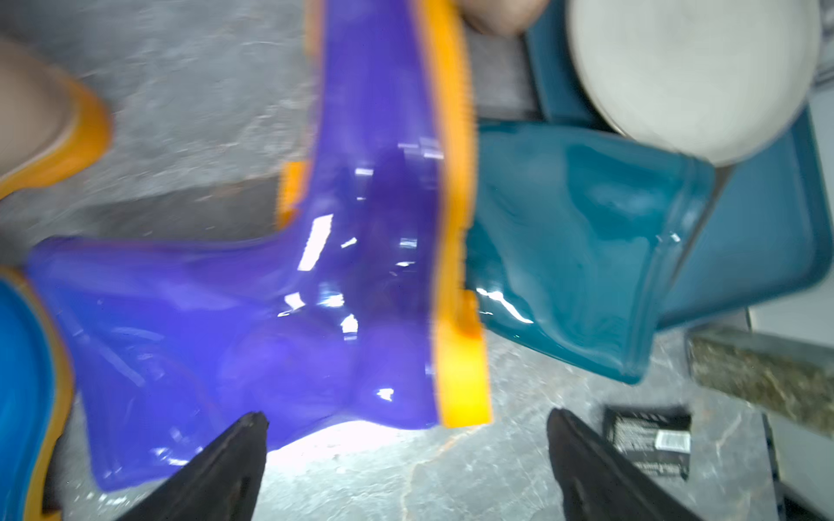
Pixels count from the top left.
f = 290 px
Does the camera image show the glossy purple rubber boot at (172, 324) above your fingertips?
Yes.
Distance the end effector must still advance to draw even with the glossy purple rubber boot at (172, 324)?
About 3.0 in along the axis.
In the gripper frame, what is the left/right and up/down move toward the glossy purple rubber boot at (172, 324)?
Move 5.6 in to the left and 0.9 in down.
